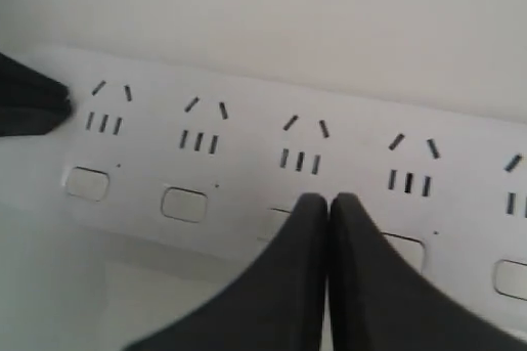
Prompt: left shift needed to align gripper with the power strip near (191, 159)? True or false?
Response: True.

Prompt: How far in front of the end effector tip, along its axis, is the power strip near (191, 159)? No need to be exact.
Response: The power strip near (191, 159) is 4 in ahead.

